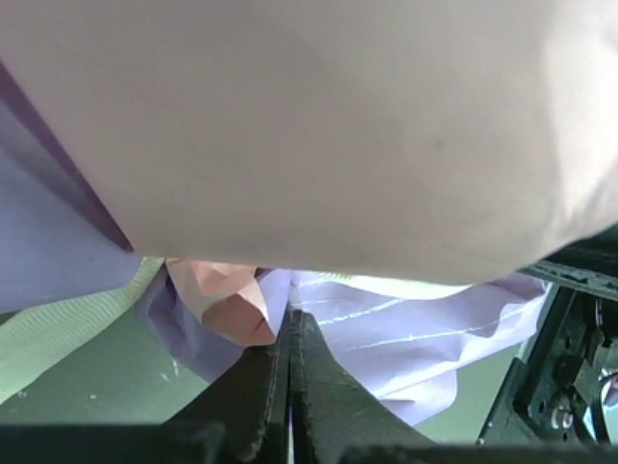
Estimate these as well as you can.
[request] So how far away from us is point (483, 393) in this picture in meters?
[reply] 0.290
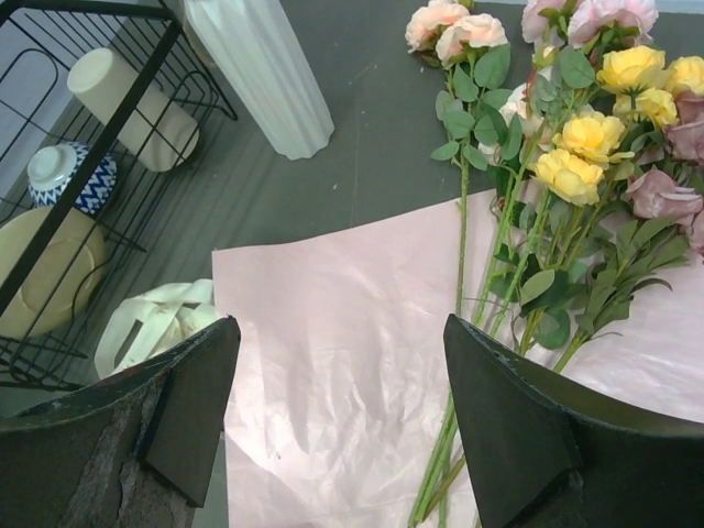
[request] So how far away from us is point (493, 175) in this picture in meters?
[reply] 0.413
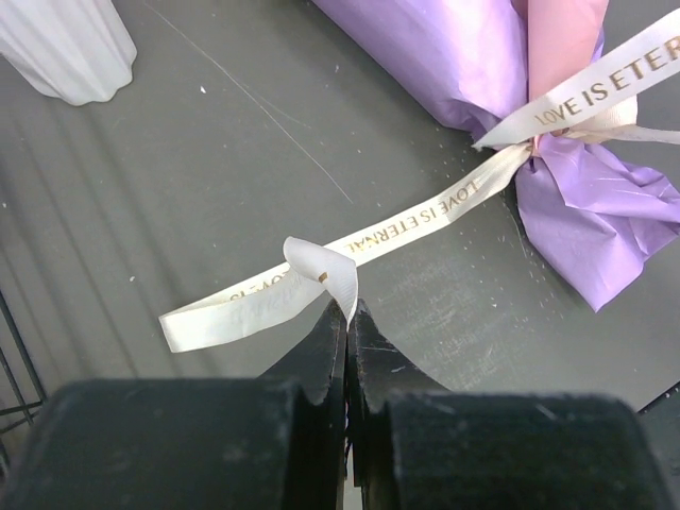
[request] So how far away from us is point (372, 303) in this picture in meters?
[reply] 0.323
